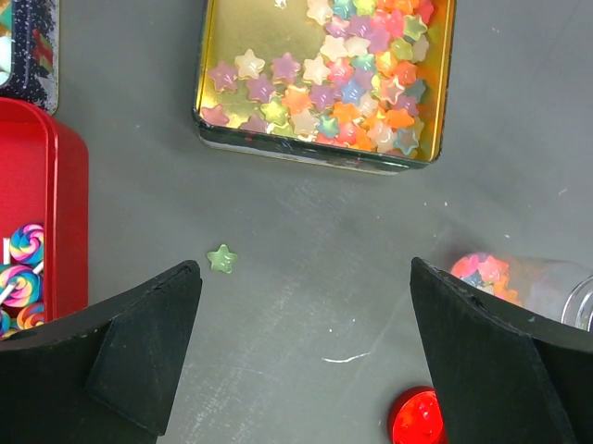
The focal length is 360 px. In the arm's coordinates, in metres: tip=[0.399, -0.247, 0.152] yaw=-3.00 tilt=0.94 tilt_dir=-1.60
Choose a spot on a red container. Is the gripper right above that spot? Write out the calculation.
Red container: at (30, 182)
Where the gripper would land: (266, 255)
Error right in the picture ≈ -0.160 m
Error up in the picture ≈ 0.052 m
Picture right, in the arm's axes = (cos(yaw), sin(yaw)) = (cos(-3.00), sin(-3.00)) = (-0.990, -0.141)
Picture up, in the arm's axes = (-sin(yaw), cos(yaw)) = (0.141, -0.990)
Move = error right × picture right + error up × picture up = -0.160 × (-0.990, -0.141) + 0.052 × (0.141, -0.990) = (0.166, -0.029) m
Goal = tip + move = (0.399, -0.247) + (0.166, -0.029) = (0.565, -0.276) m
Length of the move = √(0.166² + (-0.029)²) = 0.169 m
Lined up (within 0.02 m)? 0.169 ≥ 0.02, so no
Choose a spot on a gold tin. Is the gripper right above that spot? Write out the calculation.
Gold tin: at (272, 28)
Where the gripper would land: (266, 255)
Error right in the picture ≈ 0.003 m
Error up in the picture ≈ 0.174 m
Picture right, in the arm's axes = (cos(yaw), sin(yaw)) = (cos(-3.00), sin(-3.00)) = (-0.990, -0.141)
Picture up, in the arm's axes = (-sin(yaw), cos(yaw)) = (0.141, -0.990)
Move = error right × picture right + error up × picture up = 0.003 × (-0.990, -0.141) + 0.174 × (0.141, -0.990) = (0.022, -0.173) m
Goal = tip + move = (0.399, -0.247) + (0.022, -0.173) = (0.421, -0.420) m
Length of the move = √(0.022² + (-0.173)²) = 0.174 m
Lined up (within 0.02 m)? 0.174 ≥ 0.02, so no
